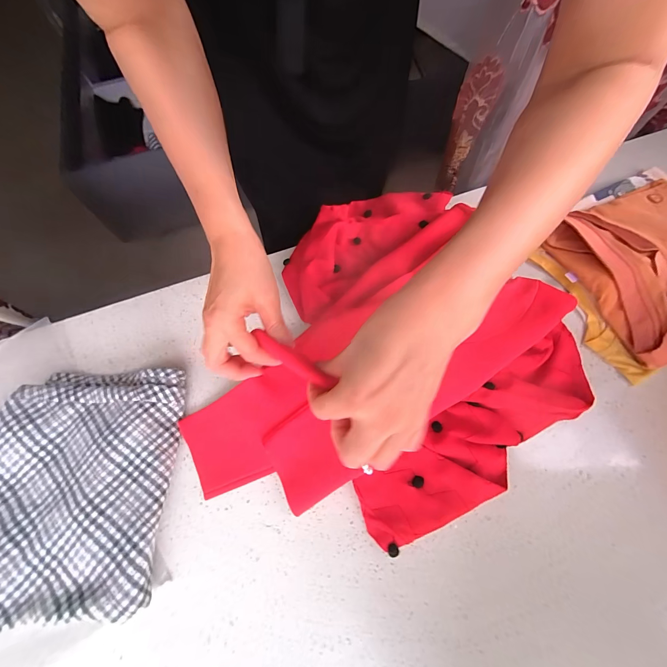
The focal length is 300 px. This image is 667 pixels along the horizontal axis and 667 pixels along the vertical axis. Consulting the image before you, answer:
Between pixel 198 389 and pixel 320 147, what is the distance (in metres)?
0.423

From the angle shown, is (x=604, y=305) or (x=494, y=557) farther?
(x=604, y=305)

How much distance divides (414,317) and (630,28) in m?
0.225

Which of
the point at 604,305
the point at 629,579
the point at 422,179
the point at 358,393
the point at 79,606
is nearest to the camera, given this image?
the point at 358,393

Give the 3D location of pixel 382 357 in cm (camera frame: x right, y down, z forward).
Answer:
(3.0, 1.5, 18.9)

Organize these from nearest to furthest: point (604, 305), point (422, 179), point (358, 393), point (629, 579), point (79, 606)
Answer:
point (358, 393) → point (79, 606) → point (629, 579) → point (604, 305) → point (422, 179)

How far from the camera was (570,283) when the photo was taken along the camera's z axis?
435mm

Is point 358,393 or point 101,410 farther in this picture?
point 101,410

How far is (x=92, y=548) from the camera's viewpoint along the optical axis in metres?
0.311

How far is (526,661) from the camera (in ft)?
0.967

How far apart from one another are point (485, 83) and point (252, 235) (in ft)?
1.451

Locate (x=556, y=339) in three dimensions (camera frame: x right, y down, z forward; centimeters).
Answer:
(29.3, 0.8, 40.0)

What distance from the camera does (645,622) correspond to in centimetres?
31.1

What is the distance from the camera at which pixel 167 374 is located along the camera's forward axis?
391 mm

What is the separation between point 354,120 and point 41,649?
763 mm

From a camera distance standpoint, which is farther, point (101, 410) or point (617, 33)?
point (101, 410)

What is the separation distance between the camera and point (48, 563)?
31.3cm

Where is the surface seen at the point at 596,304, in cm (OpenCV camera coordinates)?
(36.1, -4.0, 41.8)

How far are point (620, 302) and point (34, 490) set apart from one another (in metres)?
0.762

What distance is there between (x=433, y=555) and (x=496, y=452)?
0.433ft

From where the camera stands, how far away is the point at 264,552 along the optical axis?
336 millimetres

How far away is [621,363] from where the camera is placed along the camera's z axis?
0.389 m

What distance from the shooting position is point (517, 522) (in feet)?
1.109
